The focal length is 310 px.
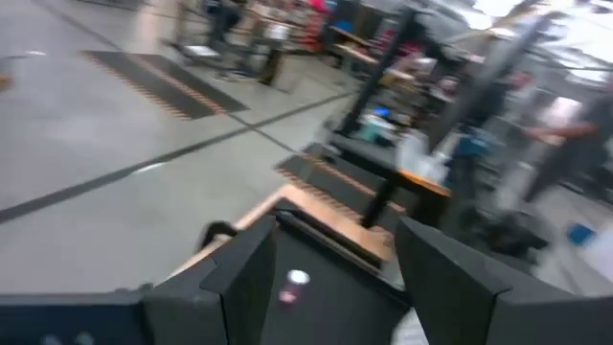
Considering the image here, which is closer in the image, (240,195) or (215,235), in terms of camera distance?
(215,235)

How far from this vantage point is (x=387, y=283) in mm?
662

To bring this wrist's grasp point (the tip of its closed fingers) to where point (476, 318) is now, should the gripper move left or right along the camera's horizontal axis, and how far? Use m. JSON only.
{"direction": "right", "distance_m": 0.024}

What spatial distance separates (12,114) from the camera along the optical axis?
1887 millimetres

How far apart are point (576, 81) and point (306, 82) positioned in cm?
364.9

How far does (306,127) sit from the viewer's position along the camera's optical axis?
3.58 m

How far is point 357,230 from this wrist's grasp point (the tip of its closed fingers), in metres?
0.72

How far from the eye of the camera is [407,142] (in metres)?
1.01

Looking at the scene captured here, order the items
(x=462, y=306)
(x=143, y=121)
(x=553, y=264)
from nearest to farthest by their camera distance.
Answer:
(x=462, y=306)
(x=143, y=121)
(x=553, y=264)

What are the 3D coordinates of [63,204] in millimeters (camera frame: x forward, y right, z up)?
(1517, -1214, -144)

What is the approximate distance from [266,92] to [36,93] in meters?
2.39

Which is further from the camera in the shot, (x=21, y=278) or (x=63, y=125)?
(x=63, y=125)

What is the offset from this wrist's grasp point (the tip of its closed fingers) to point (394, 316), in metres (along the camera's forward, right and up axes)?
(0.506, 0.159, -0.262)

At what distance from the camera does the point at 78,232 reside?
1.43 metres

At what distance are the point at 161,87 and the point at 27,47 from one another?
1.05 m

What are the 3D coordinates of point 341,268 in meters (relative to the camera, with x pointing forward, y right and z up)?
(0.672, 0.070, -0.202)

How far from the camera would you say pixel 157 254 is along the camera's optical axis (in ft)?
4.89

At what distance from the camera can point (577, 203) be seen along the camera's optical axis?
15.324 feet

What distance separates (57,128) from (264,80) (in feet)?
9.02

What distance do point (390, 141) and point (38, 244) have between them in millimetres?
1505

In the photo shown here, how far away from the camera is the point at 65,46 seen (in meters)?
2.86

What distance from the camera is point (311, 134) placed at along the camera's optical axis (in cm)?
348.8

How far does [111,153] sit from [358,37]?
4660 mm

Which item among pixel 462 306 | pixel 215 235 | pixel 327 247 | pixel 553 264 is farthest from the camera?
pixel 553 264

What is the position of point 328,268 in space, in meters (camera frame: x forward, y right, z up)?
(0.657, 0.040, -0.198)

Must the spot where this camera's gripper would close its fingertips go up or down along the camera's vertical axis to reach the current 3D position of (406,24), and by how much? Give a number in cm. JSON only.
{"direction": "up", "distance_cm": 41.9}

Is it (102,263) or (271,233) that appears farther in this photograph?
(102,263)
